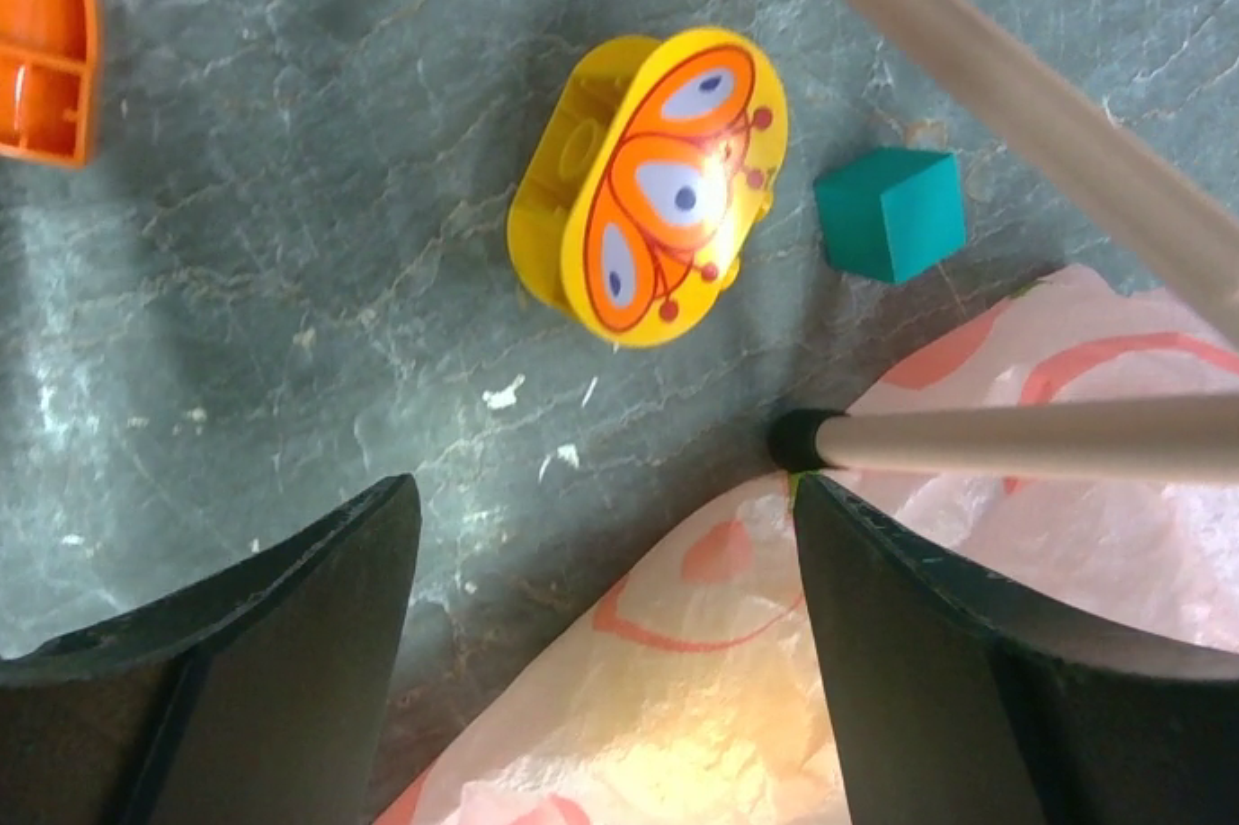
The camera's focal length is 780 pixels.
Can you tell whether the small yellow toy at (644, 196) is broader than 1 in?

Yes.

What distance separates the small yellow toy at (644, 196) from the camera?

Roughly 5.9 in.

